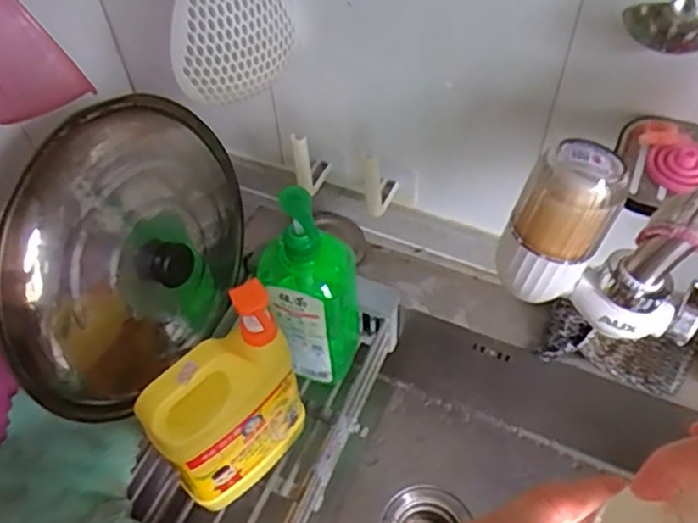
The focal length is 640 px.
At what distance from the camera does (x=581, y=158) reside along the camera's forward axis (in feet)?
1.28

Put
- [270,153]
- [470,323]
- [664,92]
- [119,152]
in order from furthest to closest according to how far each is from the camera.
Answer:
[270,153] → [470,323] → [119,152] → [664,92]

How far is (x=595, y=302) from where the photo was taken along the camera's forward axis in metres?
0.43

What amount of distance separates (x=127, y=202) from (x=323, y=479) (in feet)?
1.11

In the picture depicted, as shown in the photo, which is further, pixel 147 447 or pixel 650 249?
pixel 147 447

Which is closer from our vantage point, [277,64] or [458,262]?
[277,64]

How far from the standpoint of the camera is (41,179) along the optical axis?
524 millimetres

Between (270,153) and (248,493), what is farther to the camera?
(270,153)

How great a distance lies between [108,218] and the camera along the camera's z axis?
0.59m

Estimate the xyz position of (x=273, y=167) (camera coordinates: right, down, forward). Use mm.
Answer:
(-94, -117, 788)

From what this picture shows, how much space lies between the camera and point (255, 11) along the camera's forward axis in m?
0.58

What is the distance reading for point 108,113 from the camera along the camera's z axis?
557mm

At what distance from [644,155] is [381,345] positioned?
34.8 centimetres

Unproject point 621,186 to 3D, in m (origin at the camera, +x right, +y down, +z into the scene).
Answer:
(0.164, -0.046, 0.392)

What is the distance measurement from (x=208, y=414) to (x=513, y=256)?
0.29 m

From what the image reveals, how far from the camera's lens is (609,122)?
564mm

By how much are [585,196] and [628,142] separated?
17.8cm

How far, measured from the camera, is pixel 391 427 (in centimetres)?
81.8

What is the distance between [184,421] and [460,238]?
38.0 centimetres

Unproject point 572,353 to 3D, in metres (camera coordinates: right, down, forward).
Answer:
(0.230, 0.094, 0.674)

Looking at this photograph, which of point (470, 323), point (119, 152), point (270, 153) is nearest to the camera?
point (119, 152)

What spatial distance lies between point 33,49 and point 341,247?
33.6 cm

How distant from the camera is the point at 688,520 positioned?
26.7cm
